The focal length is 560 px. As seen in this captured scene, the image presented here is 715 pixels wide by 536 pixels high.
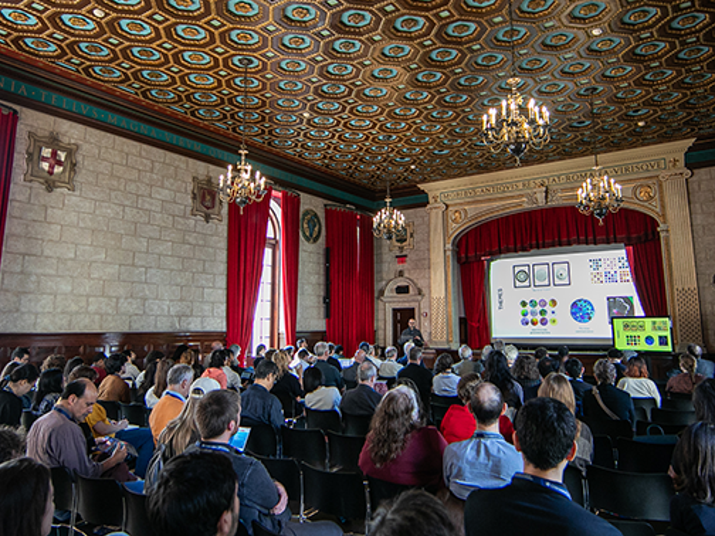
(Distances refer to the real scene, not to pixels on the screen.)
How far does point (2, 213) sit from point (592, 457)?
25.9 feet

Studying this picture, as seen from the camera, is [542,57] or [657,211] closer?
[542,57]

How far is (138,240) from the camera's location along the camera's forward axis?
9682mm

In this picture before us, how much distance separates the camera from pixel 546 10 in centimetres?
676

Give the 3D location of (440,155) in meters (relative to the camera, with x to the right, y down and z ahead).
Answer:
(1.89, -2.60, 12.65)

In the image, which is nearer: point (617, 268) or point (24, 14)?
point (24, 14)

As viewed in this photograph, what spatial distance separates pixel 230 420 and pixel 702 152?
1222 cm

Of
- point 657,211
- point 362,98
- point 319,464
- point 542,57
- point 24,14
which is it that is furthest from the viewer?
point 657,211

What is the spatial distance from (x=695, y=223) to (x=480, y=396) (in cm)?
1081

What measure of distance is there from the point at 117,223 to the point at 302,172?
517 centimetres

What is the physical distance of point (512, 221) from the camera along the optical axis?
14091 millimetres

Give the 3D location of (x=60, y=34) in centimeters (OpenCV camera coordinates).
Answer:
(-396, -312, 720)

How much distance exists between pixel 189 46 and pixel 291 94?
6.89 ft

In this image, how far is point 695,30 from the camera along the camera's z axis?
7.24 meters

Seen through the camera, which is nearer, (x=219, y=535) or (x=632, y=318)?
(x=219, y=535)

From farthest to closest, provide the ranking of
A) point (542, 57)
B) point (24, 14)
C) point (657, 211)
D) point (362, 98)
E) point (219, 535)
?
point (657, 211) → point (362, 98) → point (542, 57) → point (24, 14) → point (219, 535)

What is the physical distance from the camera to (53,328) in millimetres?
8314

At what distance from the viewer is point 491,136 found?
256 inches

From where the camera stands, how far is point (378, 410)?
10.2ft

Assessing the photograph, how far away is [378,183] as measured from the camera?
49.5 ft

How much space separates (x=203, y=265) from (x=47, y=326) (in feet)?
10.5

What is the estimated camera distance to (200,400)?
8.51 feet

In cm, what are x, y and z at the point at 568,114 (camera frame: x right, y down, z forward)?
(387, -285, 1019)
